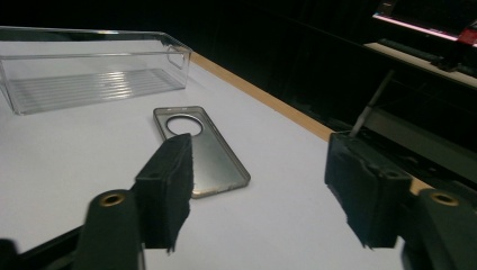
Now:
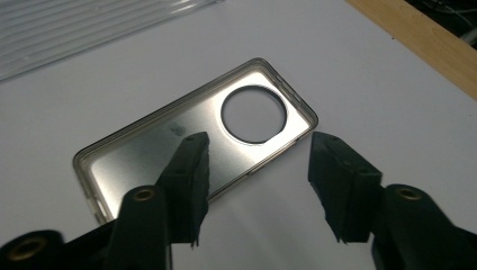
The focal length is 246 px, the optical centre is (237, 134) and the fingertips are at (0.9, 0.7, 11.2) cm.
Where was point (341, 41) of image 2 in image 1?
[252, 111]
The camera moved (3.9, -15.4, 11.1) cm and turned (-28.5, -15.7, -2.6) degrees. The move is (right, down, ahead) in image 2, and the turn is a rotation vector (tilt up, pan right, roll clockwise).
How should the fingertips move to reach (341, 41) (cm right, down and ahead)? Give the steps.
In image 1: (252, 111)
Lens distortion: small
Corrected for the turn = (252, 111) rotated by (28.5, 15.7, 2.6) degrees = (340, -36)
Disparity in y = -36 - 41 = -77 px
Pixels from centre = -36 - 134 = -170 px
Depth = (focal length * move down - pixels from centre * move ahead) / disparity = (246 * (-15.4) - (-170) * 11.1) / (-77) = (-3788.4 - (-1887)) / (-77) = -1901.4 / (-77) = 24.7 cm
Right of the camera ≈ 10.5 cm
Down from the camera ≈ -9.5 cm
Offset = (right, down, depth) - fingertips = (10.5, -9.5, 24.7) - (0.9, 0.7, 11.2) = (9.6, -10.2, 13.5) cm
Between the fingers? no
